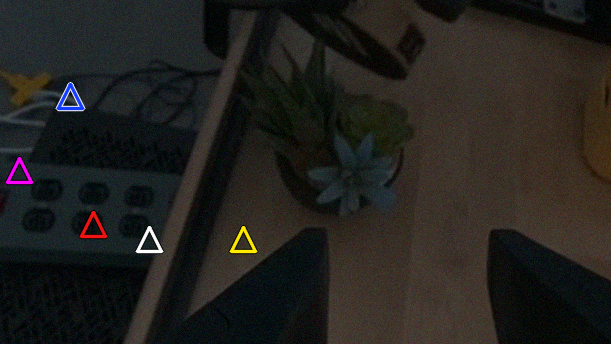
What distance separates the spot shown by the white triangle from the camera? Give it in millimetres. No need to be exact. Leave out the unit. 716
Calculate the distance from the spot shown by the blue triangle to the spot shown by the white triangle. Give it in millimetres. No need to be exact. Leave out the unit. 827
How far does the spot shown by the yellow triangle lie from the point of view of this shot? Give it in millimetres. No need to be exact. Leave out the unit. 484
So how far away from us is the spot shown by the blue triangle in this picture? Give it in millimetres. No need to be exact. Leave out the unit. 1423
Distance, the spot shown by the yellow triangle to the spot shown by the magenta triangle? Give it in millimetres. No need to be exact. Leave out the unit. 381
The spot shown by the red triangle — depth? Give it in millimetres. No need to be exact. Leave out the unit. 716
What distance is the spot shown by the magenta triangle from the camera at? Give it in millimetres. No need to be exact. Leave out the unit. 736
